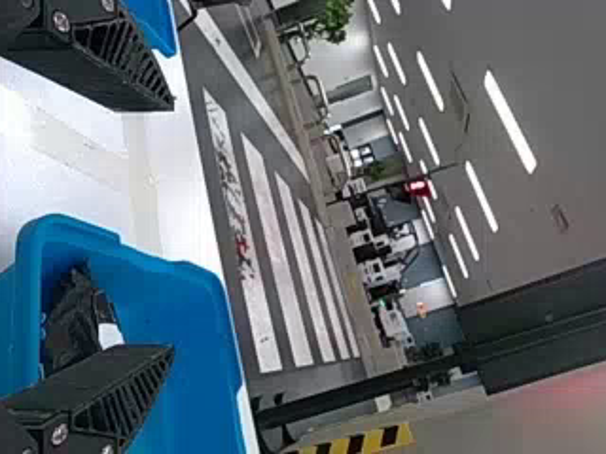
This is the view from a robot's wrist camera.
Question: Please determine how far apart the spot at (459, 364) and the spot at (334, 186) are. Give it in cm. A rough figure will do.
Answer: 659 cm.

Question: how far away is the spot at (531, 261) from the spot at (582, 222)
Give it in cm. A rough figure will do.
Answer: 173 cm.

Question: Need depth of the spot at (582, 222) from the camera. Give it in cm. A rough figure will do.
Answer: 356 cm.

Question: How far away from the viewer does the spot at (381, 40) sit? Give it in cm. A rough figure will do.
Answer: 730 cm.

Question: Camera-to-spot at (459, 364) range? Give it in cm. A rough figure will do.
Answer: 145 cm.

